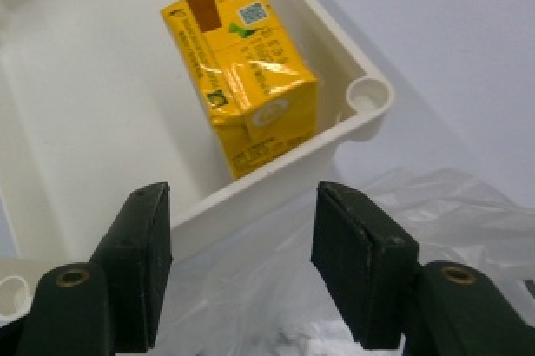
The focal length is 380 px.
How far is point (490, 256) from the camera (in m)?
0.122
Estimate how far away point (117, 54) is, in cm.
29.1
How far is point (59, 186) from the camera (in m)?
0.264
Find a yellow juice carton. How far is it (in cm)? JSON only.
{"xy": [244, 75], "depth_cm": 13.5}
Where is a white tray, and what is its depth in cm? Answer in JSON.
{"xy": [63, 105], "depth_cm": 28.6}
